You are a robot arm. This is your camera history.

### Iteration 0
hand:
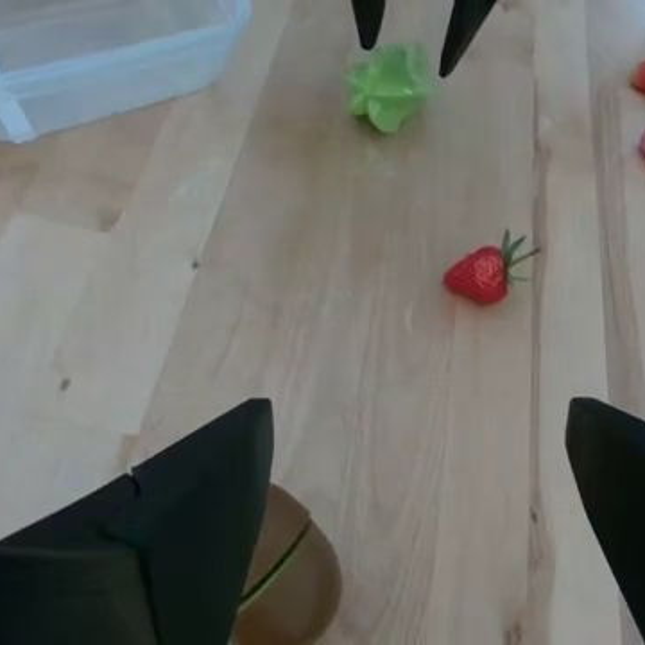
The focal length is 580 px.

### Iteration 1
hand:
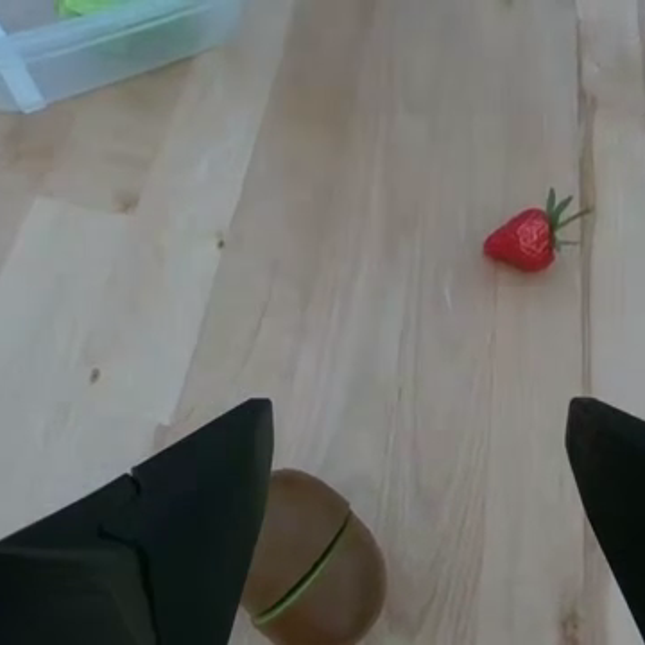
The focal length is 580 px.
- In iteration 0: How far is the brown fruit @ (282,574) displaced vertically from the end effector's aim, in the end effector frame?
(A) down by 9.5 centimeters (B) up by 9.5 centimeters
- A
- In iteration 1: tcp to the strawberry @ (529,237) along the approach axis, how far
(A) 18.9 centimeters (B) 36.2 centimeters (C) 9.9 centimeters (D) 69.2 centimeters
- A
